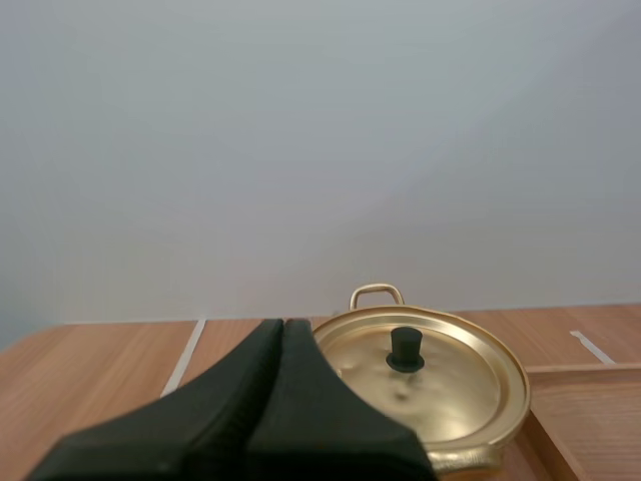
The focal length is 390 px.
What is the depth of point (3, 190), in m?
0.437
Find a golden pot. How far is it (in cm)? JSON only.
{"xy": [453, 383], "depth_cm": 26.6}
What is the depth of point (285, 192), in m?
0.446
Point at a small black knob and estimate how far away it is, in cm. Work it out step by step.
Location: (404, 360)
Edges: (405, 327), (405, 372)
Size in pixels = 372 - 327 = 45 px
Actual size ≈ 3.1 cm
Depth = focal length · actual size / size in pixels = 390 · 3.1 / 45 = 26.9 cm
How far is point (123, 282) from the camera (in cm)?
47.9
